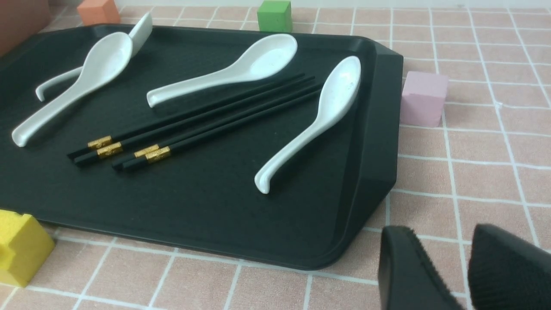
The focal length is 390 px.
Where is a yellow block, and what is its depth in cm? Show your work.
Pixel: (21, 250)
Endpoints: (27, 213), (27, 285)
Size in the image = 285 - 213 = 72 px
Real size: about 5.1 cm
Depth = focal length * real size / size in the image = 390 * 5.1 / 72 = 27.6 cm
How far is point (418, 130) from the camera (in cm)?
36.6
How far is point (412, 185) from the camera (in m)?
0.318
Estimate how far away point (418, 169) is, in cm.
33.0
